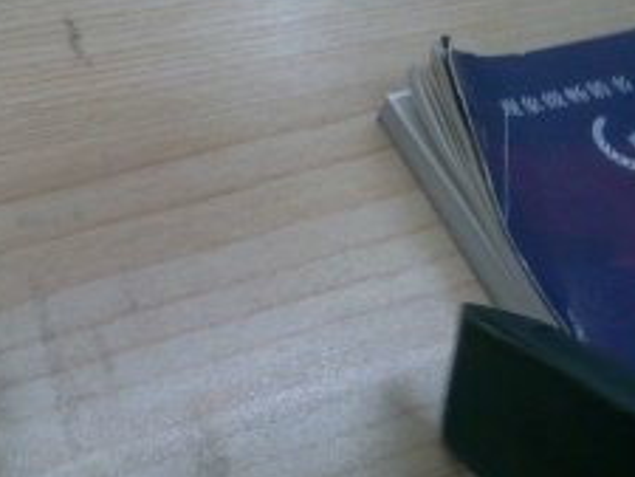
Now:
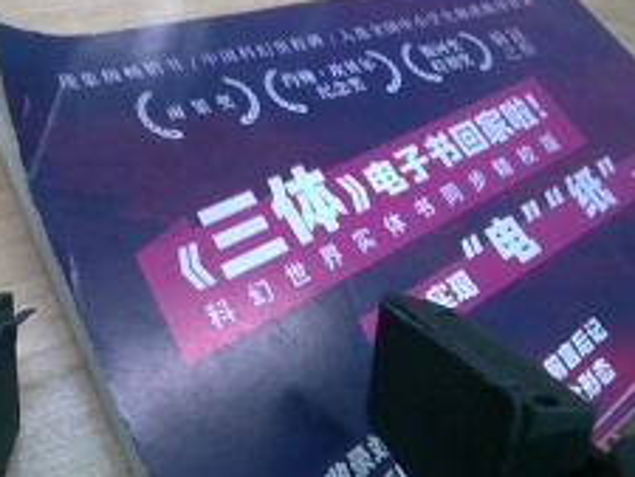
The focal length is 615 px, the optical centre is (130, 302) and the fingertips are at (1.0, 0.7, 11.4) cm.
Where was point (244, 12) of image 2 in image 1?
out of view
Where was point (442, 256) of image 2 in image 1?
out of view
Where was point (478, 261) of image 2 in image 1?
out of view
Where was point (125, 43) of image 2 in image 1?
[555, 62]
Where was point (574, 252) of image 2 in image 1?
out of view
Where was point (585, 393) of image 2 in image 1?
out of view
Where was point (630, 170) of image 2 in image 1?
out of view
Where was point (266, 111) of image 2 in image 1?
out of view
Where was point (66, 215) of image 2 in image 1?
[551, 261]
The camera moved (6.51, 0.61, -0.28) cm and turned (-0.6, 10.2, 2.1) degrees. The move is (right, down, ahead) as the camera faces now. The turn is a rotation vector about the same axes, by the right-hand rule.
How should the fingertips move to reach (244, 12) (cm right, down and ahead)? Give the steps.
Match in image 1: out of view, so can't triangulate
Depth: about 15.6 cm
Right of the camera = (x - centre x) * depth / focal length = (244 - 130) * 15.6 / 615 = 2.9 cm
Down from the camera = (y - centre y) * depth / focal length = (12 - 302) * 15.6 / 615 = -7.4 cm
From the fingertips = (right, down, depth) - fingertips = (2.9, -7.4, 15.6) - (1.0, 0.7, 11.4) = (1.9, -8.1, 4.2) cm
Would closing now pinch that exact spot? no
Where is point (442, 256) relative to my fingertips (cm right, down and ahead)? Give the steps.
Match in image 1: out of view, so can't triangulate
Depth: about 13.2 cm
Right of the camera = (x - centre x) * depth / focal length = (442 - 130) * 13.2 / 615 = 6.7 cm
Down from the camera = (y - centre y) * depth / focal length = (256 - 302) * 13.2 / 615 = -1.0 cm
From the fingertips = (right, down, depth) - fingertips = (6.7, -1.0, 13.2) - (1.0, 0.7, 11.4) = (5.7, -1.7, 1.8) cm
Would closing now pinch that exact spot? no
